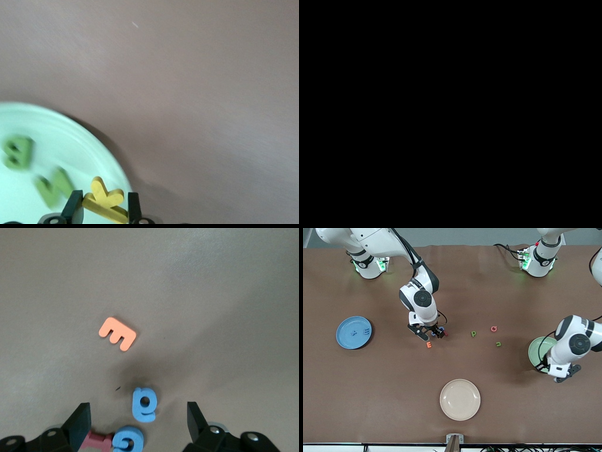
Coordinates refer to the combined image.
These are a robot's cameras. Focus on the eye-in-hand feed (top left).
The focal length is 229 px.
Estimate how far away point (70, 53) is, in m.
0.200
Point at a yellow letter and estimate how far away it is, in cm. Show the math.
Pixel: (103, 200)
Opposite edges: (102, 215), (115, 189)
Span in pixels = √((115 − 102)² + (215 − 189)²) = 29 px
Actual span ≈ 1.9 cm
Distance from the camera = focal length × actual span ÷ span in pixels = 229 × 1.9 ÷ 29 = 15.0 cm
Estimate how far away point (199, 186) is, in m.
0.211
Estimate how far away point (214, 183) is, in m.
0.209
